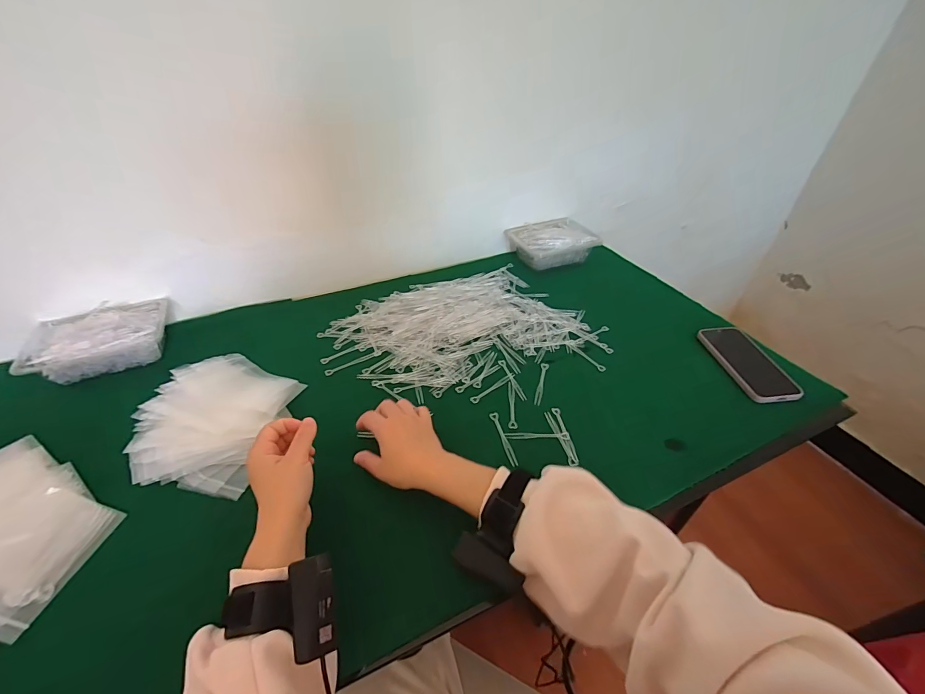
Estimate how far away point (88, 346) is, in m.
0.589
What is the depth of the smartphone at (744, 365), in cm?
63.2
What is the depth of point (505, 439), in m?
0.521
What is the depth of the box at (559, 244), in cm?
87.7
